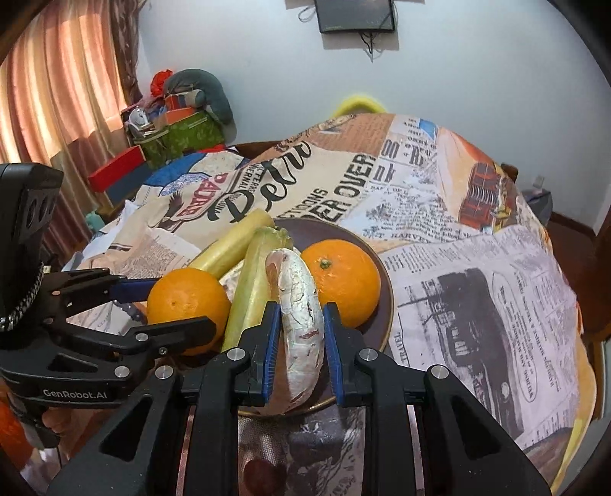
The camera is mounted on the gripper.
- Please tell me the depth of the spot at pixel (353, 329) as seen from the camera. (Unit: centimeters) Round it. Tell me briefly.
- The estimated depth of the spot at pixel (353, 329) from the camera is 10 cm.
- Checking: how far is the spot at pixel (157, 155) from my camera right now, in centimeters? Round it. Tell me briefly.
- The spot at pixel (157, 155) appears at a camera distance of 130 cm.
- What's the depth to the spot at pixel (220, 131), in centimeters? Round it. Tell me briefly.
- The range from the camera to the spot at pixel (220, 131) is 150 cm.
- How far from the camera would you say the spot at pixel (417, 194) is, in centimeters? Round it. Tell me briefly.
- In camera coordinates, the spot at pixel (417, 194) has a depth of 32 cm.
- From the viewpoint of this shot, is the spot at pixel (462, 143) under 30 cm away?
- no
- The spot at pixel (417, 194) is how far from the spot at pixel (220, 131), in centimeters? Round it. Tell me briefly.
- Straight-line distance, the spot at pixel (220, 131) to the spot at pixel (417, 194): 161 cm.
